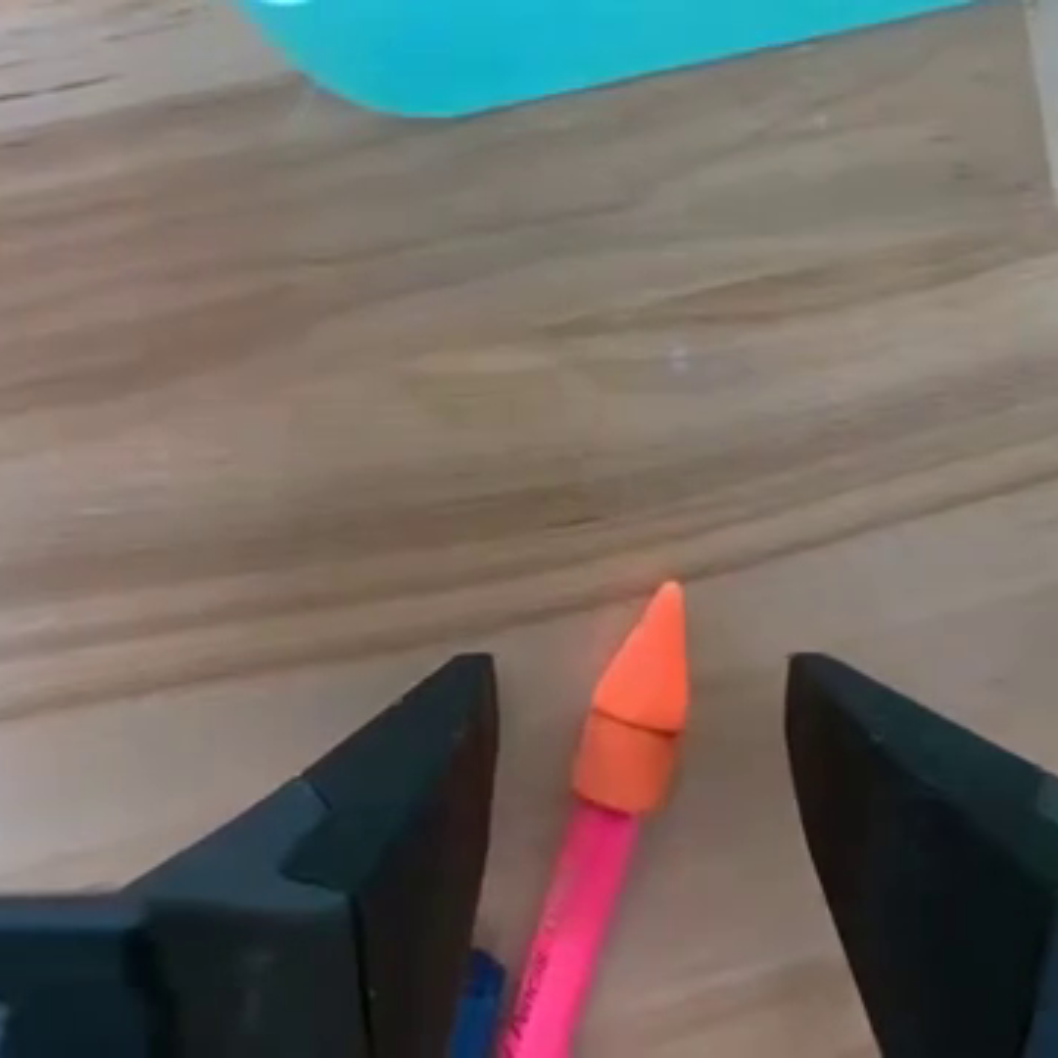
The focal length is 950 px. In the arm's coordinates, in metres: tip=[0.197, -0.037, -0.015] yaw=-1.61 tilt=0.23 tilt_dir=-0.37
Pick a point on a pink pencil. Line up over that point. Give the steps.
Pink pencil: pixel (639, 703)
Going straight down, the gripper lands at: (655, 692)
Offset right in the image ~ -0.003 m
Offset up in the image ~ 0.000 m
Image right, in the arm's axes = (cos(yaw), sin(yaw)) = (cos(-1.61), sin(-1.61)) = (-0.039, -0.999)
Image up, in the arm's axes = (-sin(yaw), cos(yaw)) = (0.999, -0.039)
Move = offset right * image right + offset up * image up = -0.003 * (-0.039, -0.999) + 0.000 * (0.999, -0.039) = (0.000, 0.003) m
New position = tip + move = (0.197, -0.037) + (0.000, 0.003) = (0.197, -0.034) m
Distance to move = sqrt(0.000**2 + 0.003**2) = 0.003 m
Already lined up (within 0.02 m)? 0.003 < 0.02, so yes
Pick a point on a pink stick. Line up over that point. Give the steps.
Pink stick: pixel (598, 841)
Going straight down, the gripper lands at: (655, 692)
Offset right in the image ~ -0.007 m
Offset up in the image ~ -0.016 m
Image right, in the arm's axes = (cos(yaw), sin(yaw)) = (cos(-1.61), sin(-1.61)) = (-0.039, -0.999)
Image up, in the arm's axes = (-sin(yaw), cos(yaw)) = (0.999, -0.039)
Move = offset right * image right + offset up * image up = -0.007 * (-0.039, -0.999) + (-0.016) * (0.999, -0.039) = (-0.016, 0.008) m
New position = tip + move = (0.197, -0.037) + (-0.016, 0.008) = (0.181, -0.029) m
Distance to move = sqrt((-0.016)**2 + 0.008**2) = 0.018 m
Already lined up (within 0.02 m)? 0.018 < 0.02, so yes
